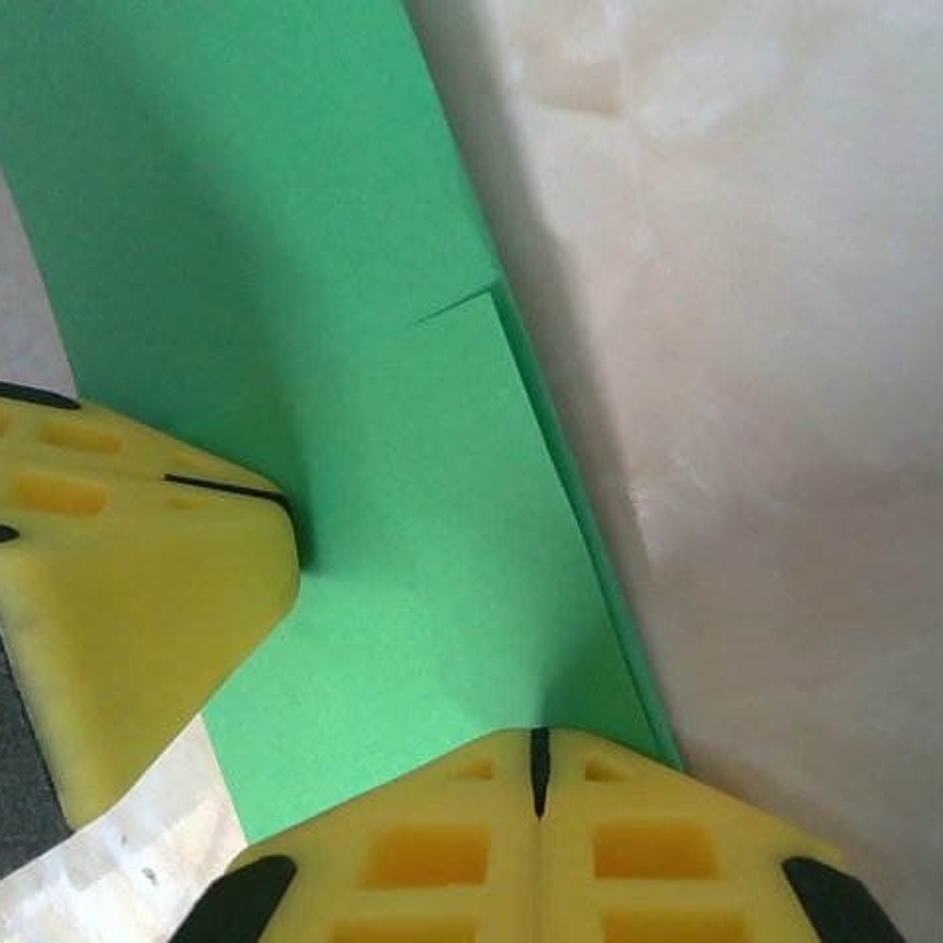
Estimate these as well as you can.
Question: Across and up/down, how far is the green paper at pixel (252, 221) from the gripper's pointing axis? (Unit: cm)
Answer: left: 3.7 cm and up: 5.9 cm

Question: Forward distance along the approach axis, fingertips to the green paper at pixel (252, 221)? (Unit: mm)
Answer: 35 mm

